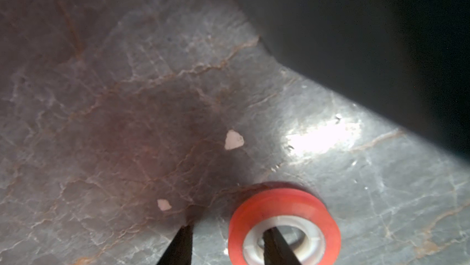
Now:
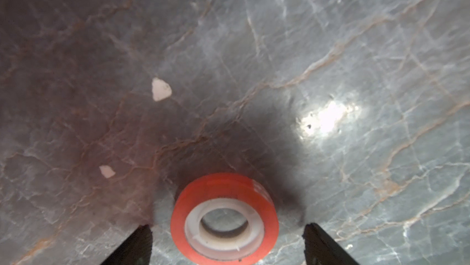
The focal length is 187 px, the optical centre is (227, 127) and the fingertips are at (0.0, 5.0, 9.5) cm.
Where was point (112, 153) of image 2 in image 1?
[173, 190]
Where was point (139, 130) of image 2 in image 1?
[204, 172]
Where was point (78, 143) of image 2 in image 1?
[142, 177]
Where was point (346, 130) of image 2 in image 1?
[399, 193]
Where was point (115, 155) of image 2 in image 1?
[175, 191]
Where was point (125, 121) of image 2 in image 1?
[193, 163]
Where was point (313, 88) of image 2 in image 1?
[377, 155]
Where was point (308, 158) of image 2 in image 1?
[358, 213]
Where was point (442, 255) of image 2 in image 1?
out of view
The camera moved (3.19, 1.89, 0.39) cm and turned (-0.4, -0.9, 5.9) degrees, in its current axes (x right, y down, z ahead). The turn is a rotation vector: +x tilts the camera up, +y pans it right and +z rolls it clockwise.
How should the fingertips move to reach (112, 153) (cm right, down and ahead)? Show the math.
Same point in image 1: (173, 190)
Lens distortion: small
Without the rotation = (173, 190) rotated by (0.4, 0.9, -5.9) degrees = (183, 193)
Parallax in x = 183 - 112 = 71 px
Pixels from centre = 183 - 227 = -44 px
Depth = (focal length · move right - pixels from centre · move ahead) / parallax = (187 · 3.19 - (-44) · 0.39) / 71 = (596.53 - (-17.16)) / 71 = 613.69 / 71 = 8.6 cm
Right of the camera = (x - centre x) · depth / focal length = (112 - 227) · 8.6 / 187 = -5.3 cm
Down from the camera = (y - centre y) · depth / focal length = (153 - 127) · 8.6 / 187 = 1.2 cm
Offset = (right, down, depth) - fingertips = (-5.3, 1.2, 8.6) - (0.0, 5.0, 9.5) = (-5.3, -3.8, -0.9) cm
Between the fingers? no
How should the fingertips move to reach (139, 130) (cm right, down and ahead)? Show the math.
Same point in image 1: (204, 172)
Lens distortion: small
Without the rotation = (204, 172) rotated by (0.4, 0.9, -5.9) degrees = (212, 173)
Parallax in x = 212 - 139 = 73 px
Pixels from centre = 212 - 227 = -15 px
Depth = (focal length · move right - pixels from centre · move ahead) / parallax = (187 · 3.19 - (-15) · 0.39) / 73 = (596.53 - (-5.85)) / 73 = 602.38 / 73 = 8.3 cm
Right of the camera = (x - centre x) · depth / focal length = (139 - 227) · 8.3 / 187 = -3.9 cm
Down from the camera = (y - centre y) · depth / focal length = (130 - 127) · 8.3 / 187 = 0.1 cm
Offset = (right, down, depth) - fingertips = (-3.9, 0.1, 8.3) - (0.0, 5.0, 9.5) = (-3.9, -4.9, -1.2) cm
Between the fingers? no
